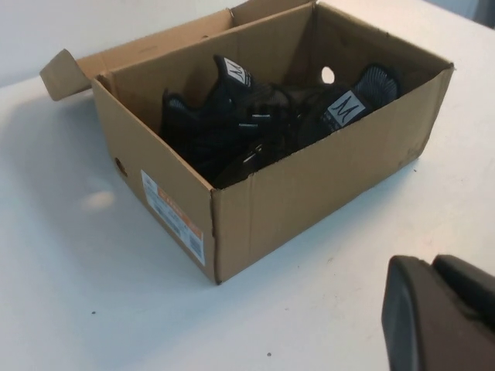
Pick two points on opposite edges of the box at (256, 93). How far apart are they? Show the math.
True size: about 33.3 cm
Opposite edges: (124, 179), (365, 23)
Size in the image = sqrt((365 - 124)^2 + (179 - 23)^2) = 287 px
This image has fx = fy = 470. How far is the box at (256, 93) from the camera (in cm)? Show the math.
Distance = focal length * true size / size in the image = 470 * 33.3 / 287 = 54.5 cm
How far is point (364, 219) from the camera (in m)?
0.499
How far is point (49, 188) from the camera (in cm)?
53.5
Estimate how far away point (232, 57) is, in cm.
55.4
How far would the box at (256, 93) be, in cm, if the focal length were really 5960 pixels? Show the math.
Distance = focal length * true size / size in the image = 5960 * 33.3 / 287 = 691.5 cm
